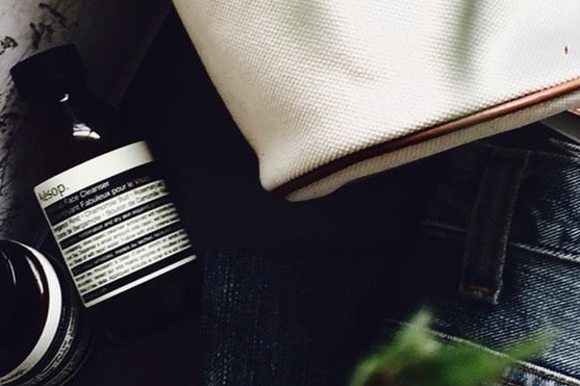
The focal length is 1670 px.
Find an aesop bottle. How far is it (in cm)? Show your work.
Pixel: (103, 202)
Opposite edges: (39, 52), (158, 327)
Span in the image = sqrt((158 - 39)^2 + (327 - 52)^2) = 300 px
True span ≈ 13.4 cm
Distance = focal length * true span / span in the image = 1670 * 13.4 / 300 = 74.6 cm
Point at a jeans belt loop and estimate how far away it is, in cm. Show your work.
Pixel: (492, 225)
Opposite edges: (475, 302), (508, 146)
Span in the image = sqrt((508 - 475)^2 + (302 - 146)^2) = 159 px
True span ≈ 6.8 cm
Distance = focal length * true span / span in the image = 1670 * 6.8 / 159 = 71.4 cm
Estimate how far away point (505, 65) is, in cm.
62.1
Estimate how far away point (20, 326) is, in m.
0.724
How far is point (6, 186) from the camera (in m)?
0.784
